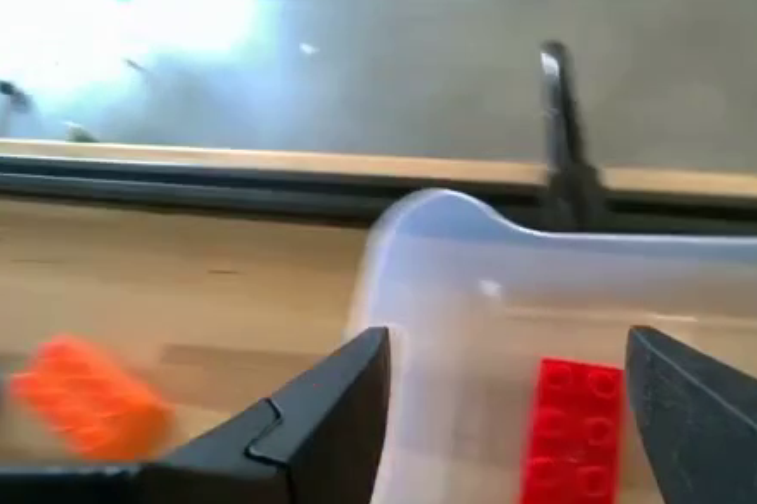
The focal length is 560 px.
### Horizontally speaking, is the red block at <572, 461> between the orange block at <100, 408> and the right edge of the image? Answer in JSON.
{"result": "yes"}

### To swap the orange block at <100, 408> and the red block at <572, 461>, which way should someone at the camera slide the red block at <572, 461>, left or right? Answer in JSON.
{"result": "left"}

